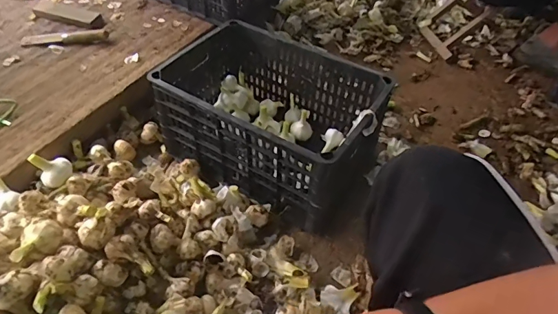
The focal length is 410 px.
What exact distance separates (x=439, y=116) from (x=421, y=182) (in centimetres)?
79.3

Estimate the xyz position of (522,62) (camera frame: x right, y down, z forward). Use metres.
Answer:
(0.781, -0.304, 1.303)

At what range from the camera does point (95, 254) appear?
0.701m

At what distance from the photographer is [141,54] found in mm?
1126

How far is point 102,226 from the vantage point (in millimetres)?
672

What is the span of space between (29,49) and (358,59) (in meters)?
0.978

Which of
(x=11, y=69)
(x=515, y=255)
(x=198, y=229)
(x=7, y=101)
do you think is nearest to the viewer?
(x=515, y=255)

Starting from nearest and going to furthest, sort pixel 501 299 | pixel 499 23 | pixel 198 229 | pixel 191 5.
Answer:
pixel 501 299 < pixel 198 229 < pixel 191 5 < pixel 499 23

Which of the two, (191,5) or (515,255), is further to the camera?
(191,5)

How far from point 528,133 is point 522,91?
7.91 inches

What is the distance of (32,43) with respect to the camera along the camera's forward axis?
1.156 meters

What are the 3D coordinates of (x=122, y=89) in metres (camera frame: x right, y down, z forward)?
(-0.395, -0.170, 1.029)

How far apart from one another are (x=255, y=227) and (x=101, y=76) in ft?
1.920

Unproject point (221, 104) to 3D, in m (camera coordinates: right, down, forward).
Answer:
(-0.147, -0.135, 1.040)

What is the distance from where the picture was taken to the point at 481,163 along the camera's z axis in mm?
470

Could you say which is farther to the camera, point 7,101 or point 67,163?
point 7,101

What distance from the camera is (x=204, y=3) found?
1.224m

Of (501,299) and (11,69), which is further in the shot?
(11,69)

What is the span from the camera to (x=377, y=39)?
137.6cm

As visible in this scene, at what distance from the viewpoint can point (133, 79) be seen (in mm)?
1052

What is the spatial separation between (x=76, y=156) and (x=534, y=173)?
3.517 ft

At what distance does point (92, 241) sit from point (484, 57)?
127.7cm

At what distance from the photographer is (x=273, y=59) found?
3.296 feet
